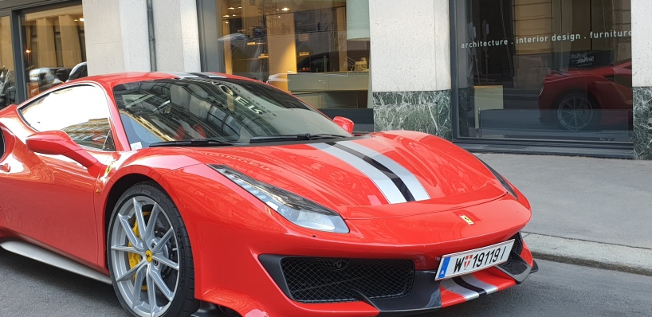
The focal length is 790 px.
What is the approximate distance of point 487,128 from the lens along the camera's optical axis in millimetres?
10122

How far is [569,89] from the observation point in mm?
9467

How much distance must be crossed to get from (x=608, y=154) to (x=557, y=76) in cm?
130

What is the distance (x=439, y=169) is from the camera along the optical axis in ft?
13.4

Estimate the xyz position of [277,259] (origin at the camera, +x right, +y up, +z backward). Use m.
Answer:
(-0.20, -0.42, -3.29)

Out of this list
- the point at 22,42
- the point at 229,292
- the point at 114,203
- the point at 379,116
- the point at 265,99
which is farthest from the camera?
the point at 22,42

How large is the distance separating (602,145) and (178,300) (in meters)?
6.65

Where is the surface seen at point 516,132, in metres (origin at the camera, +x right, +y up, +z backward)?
(2.40, 0.33, -9.93)

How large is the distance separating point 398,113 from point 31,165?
6.34 m

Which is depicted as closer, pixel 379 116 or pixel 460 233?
pixel 460 233

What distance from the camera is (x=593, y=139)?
30.1ft

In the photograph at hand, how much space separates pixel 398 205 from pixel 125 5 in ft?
36.4

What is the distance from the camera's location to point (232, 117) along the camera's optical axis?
456cm

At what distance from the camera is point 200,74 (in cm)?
519

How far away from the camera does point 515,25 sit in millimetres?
9823

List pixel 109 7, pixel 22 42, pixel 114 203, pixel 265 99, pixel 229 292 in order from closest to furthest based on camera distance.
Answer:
pixel 229 292 → pixel 114 203 → pixel 265 99 → pixel 109 7 → pixel 22 42

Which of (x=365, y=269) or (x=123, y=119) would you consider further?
(x=123, y=119)

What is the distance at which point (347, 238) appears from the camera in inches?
128

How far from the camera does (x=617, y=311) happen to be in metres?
4.02

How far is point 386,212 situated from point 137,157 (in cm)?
132

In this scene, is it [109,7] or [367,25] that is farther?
[109,7]

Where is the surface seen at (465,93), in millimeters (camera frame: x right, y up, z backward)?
(1815, 843, -10182)

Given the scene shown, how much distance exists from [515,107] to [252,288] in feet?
23.8
